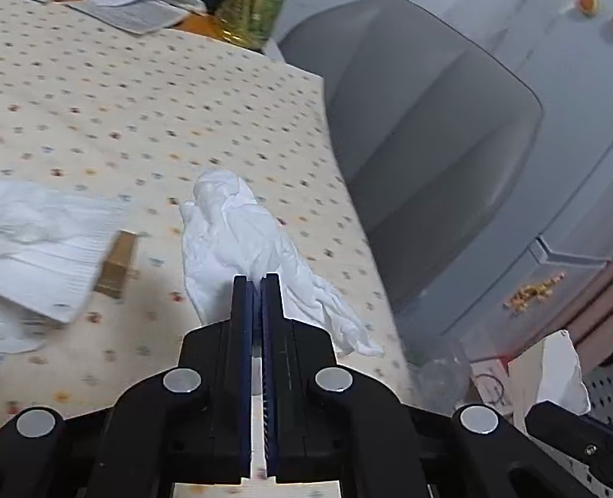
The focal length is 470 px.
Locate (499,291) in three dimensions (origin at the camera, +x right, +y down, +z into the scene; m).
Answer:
(0.502, 0.123, 1.145)

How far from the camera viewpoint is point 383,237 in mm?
735

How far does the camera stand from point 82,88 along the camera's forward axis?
371mm

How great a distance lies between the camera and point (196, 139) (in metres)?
0.40

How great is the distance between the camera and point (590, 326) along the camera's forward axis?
1293 mm

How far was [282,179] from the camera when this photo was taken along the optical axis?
1.386ft

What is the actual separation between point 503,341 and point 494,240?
395mm

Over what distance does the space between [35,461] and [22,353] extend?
18.0cm

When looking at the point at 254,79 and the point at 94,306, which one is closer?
the point at 94,306

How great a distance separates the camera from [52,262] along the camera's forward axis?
7.66 inches

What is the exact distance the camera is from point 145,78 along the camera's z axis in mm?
430

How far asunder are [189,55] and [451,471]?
1.758ft

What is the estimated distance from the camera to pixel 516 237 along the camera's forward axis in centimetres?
111.2

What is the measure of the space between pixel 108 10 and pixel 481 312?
110.3 centimetres

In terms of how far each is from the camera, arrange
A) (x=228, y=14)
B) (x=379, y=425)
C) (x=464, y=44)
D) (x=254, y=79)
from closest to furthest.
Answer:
(x=379, y=425) < (x=254, y=79) < (x=228, y=14) < (x=464, y=44)

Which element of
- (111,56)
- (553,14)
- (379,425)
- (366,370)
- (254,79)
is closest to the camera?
(379,425)

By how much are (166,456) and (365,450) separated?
3.1 cm

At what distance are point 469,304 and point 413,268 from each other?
0.65m

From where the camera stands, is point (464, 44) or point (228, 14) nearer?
point (228, 14)

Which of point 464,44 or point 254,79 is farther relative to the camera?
point 464,44

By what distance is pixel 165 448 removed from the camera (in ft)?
0.22

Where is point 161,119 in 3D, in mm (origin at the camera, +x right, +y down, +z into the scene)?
(-130, -115, 397)

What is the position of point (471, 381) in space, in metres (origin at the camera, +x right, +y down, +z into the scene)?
(0.508, 0.415, 1.339)
